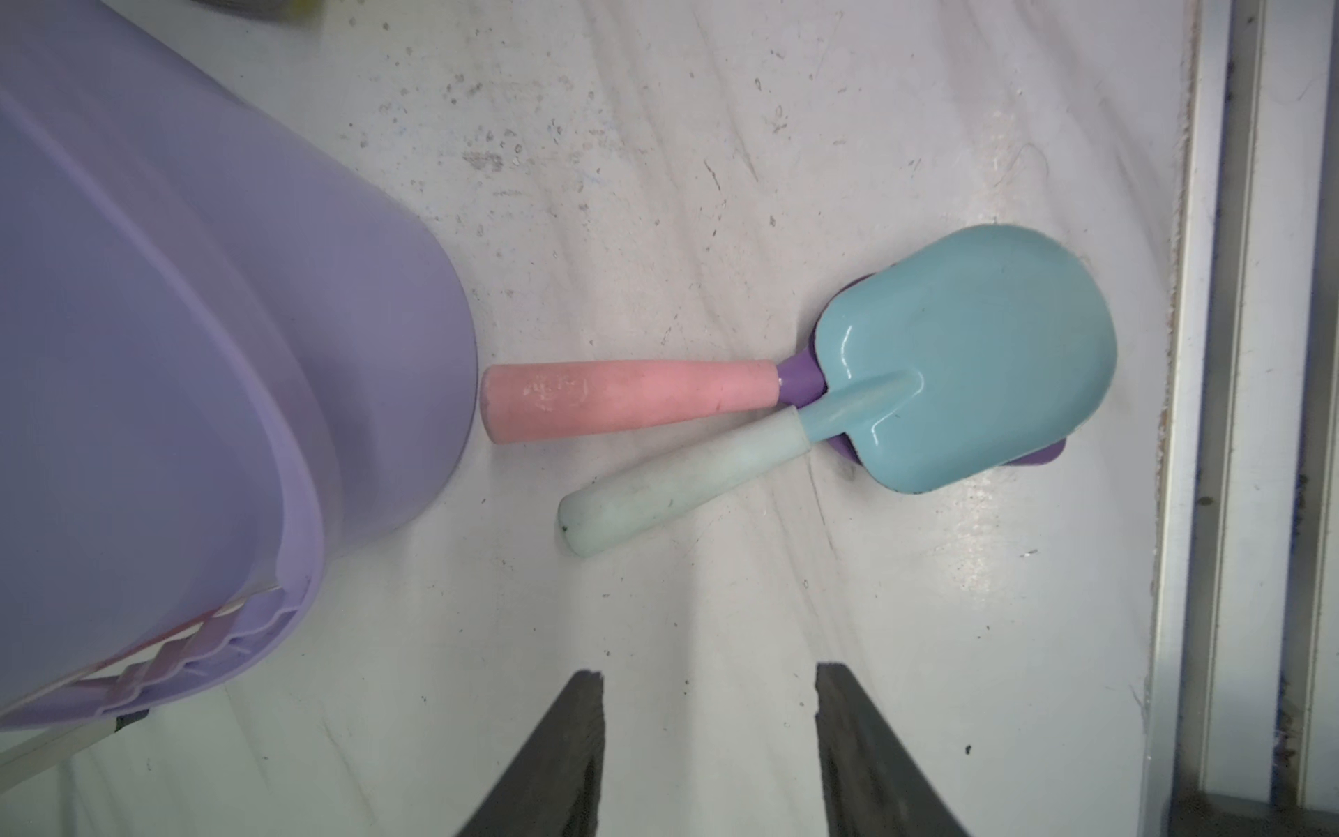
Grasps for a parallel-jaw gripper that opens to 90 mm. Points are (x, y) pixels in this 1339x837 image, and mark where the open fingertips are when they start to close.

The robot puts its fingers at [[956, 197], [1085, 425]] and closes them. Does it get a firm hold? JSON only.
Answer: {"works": false, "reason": "slips"}

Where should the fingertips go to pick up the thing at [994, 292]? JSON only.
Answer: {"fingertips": [[725, 308], [790, 518]]}

